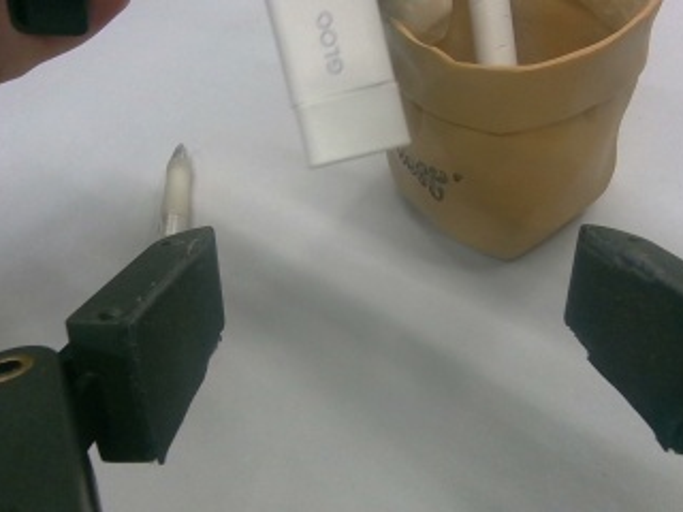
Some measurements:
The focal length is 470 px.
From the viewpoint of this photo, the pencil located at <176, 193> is 9 inches away.
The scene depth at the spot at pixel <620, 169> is 7 inches.
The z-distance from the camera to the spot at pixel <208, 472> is 6 inches.
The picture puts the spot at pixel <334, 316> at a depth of 7 inches.
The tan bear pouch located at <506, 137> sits 5 inches from the camera.
